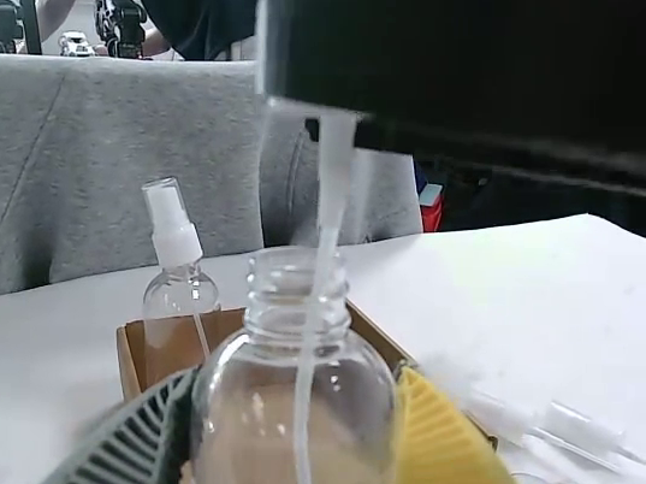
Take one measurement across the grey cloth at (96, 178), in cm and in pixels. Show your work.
Actual span ≈ 18.5 cm
Opposite edges: (96, 59), (96, 272)
Apparent span = 272 - 59 = 213 px
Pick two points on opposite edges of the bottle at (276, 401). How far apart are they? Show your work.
Actual span ≈ 4.0 cm
Opposite edges: (193, 401), (393, 401)
Apparent span = 393 - 193 = 200 px
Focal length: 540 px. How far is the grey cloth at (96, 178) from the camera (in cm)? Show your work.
Distance from the camera = focal length × actual span / apparent span = 540 × 18.5 / 213 = 46.9 cm
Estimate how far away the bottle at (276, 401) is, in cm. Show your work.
Distance from the camera = focal length × actual span / apparent span = 540 × 4.0 / 200 = 10.8 cm
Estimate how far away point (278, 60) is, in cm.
6.8
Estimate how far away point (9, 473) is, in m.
0.293
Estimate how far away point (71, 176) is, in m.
0.464
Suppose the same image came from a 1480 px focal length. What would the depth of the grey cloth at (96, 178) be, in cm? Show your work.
Distance from the camera = focal length × actual span / apparent span = 1480 × 18.5 / 213 = 128.5 cm
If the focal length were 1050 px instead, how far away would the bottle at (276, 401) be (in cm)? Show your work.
Distance from the camera = focal length × actual span / apparent span = 1050 × 4.0 / 200 = 21.0 cm
